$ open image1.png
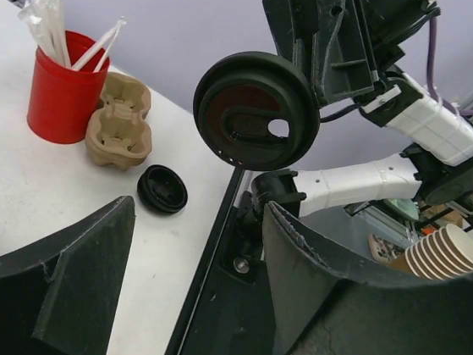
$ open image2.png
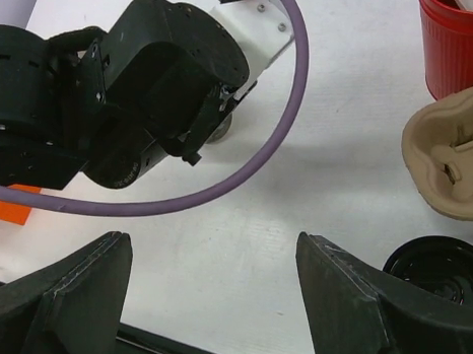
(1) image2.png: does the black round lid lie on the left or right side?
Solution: right
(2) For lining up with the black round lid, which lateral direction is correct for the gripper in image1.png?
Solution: left
